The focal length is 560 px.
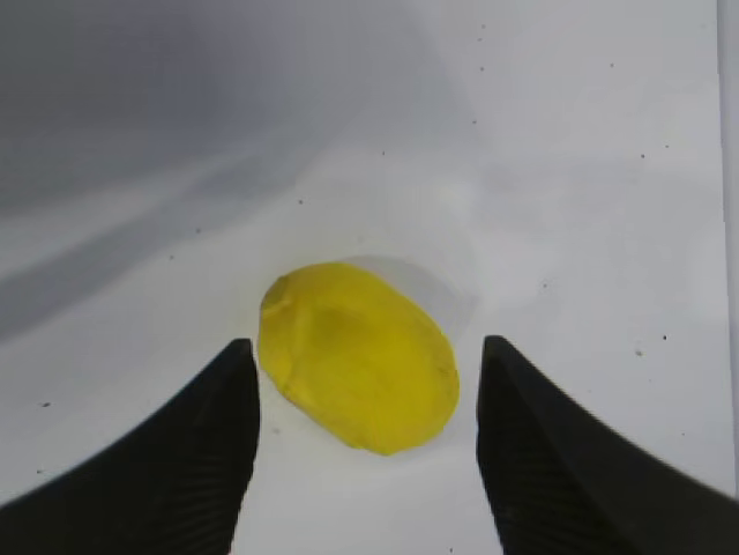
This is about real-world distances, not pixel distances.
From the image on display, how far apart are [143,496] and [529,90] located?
20.0 cm

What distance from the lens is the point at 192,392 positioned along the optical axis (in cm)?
9.3

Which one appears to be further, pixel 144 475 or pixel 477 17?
pixel 477 17

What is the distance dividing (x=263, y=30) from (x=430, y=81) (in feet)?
0.199

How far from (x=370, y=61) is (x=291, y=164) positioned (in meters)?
0.046

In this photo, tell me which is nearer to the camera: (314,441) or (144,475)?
(144,475)

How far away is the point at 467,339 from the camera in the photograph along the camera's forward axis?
8.38 inches

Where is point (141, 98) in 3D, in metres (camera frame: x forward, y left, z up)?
(0.174, 0.070, 0.048)

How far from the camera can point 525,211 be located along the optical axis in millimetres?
221

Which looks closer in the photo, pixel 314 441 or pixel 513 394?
pixel 513 394

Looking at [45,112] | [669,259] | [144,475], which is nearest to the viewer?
[144,475]

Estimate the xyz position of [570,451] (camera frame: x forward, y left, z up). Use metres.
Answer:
(0.077, -0.027, -0.026)

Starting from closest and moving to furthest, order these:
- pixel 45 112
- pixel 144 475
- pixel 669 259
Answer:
1. pixel 144 475
2. pixel 45 112
3. pixel 669 259

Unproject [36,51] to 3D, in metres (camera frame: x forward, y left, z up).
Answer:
(0.164, 0.097, 0.059)

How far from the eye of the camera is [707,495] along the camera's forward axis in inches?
2.63

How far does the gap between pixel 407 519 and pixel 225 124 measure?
15.4cm

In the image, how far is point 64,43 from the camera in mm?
167

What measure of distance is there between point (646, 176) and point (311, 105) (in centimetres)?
14.9

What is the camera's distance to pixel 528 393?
9.3 centimetres

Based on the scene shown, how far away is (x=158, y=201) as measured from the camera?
0.574 feet

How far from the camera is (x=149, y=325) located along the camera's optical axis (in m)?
0.175

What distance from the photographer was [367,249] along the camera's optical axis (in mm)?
198

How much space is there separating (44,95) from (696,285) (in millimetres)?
264
